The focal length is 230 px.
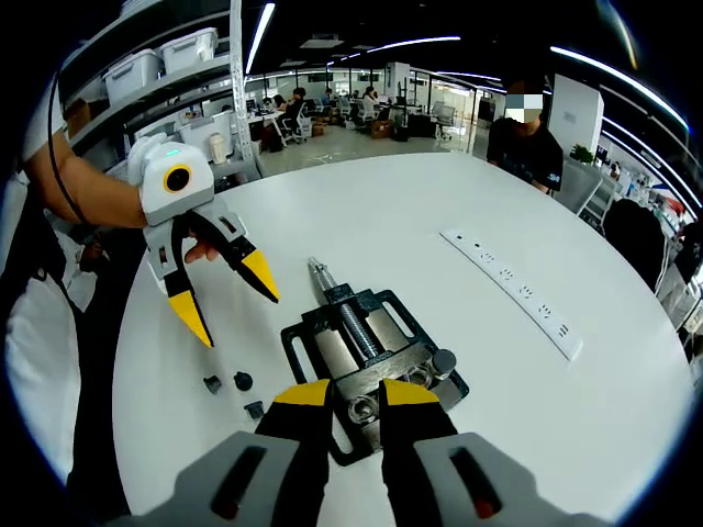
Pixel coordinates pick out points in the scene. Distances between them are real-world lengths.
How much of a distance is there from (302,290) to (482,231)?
33.5 cm

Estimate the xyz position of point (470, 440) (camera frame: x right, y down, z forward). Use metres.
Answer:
(0.031, 0.044, 0.043)

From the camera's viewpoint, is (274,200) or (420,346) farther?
(274,200)

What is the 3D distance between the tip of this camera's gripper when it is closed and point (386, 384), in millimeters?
35

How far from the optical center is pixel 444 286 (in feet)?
0.945

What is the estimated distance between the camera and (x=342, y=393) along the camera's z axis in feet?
0.503

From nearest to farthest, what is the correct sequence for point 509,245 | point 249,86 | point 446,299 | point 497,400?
point 497,400 < point 446,299 < point 509,245 < point 249,86

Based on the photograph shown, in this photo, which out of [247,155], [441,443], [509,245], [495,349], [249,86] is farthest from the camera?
[249,86]

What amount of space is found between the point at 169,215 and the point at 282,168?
3001 millimetres

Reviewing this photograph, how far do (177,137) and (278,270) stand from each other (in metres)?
1.230

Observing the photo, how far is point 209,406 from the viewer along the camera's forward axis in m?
0.172

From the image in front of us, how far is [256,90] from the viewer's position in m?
3.804

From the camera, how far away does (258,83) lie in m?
3.753

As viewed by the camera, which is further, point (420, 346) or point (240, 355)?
point (240, 355)

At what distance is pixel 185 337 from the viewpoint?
0.228 meters

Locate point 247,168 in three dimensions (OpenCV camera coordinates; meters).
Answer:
(-0.498, -0.485, 0.925)

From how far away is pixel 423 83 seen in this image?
384.4cm

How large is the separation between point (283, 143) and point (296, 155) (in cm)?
60.6

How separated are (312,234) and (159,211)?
249 millimetres

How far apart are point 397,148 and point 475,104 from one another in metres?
3.166

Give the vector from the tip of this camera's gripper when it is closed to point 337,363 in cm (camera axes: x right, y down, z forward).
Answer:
(-1.9, 1.8, 6.5)

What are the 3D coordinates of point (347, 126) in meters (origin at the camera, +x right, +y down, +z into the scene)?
(-0.149, -3.175, 4.354)

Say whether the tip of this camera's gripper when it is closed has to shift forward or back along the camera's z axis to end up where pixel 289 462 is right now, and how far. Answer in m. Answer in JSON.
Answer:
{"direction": "back", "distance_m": 0.078}

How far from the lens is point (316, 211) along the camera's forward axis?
16.93 inches

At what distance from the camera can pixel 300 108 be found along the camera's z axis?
3163mm

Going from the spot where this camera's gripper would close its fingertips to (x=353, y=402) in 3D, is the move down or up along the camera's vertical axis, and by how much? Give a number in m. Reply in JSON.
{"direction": "down", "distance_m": 0.028}
